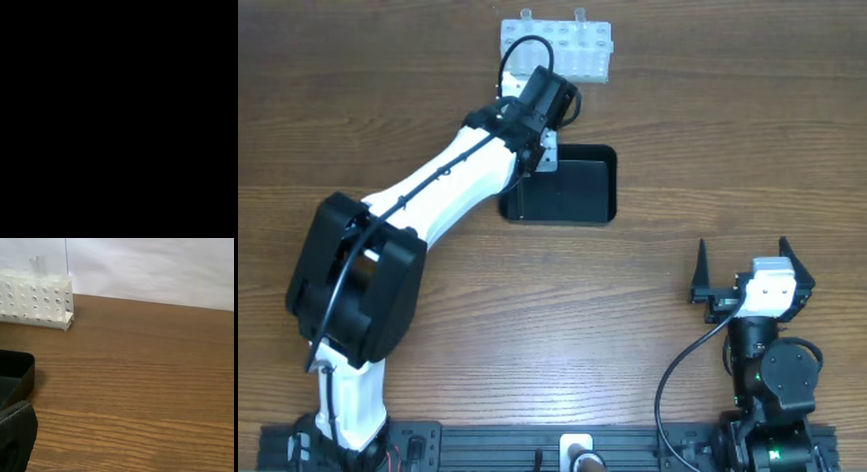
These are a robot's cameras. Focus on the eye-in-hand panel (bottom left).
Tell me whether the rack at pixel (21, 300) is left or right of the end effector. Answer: left
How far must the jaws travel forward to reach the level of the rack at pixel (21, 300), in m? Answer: 0.344
